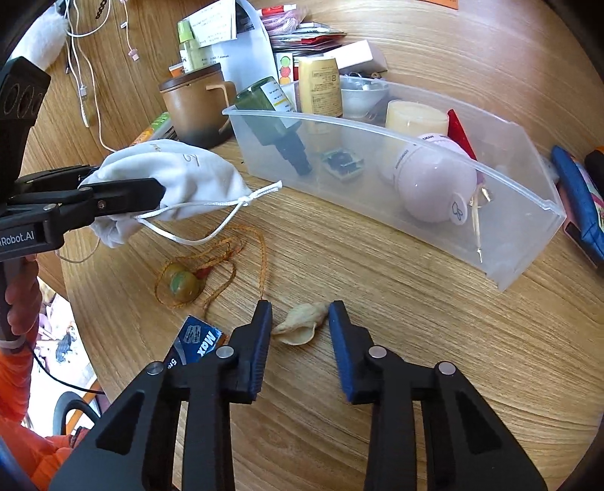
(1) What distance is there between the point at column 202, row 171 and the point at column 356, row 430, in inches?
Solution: 6.2 in.
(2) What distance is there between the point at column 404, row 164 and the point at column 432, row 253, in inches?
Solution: 2.7 in.
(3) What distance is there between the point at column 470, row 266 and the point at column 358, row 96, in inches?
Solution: 9.2 in.
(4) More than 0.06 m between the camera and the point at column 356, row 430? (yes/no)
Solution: Yes.
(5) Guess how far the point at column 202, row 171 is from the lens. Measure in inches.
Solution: 4.6 in.
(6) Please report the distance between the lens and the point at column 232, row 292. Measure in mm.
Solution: 145 mm.
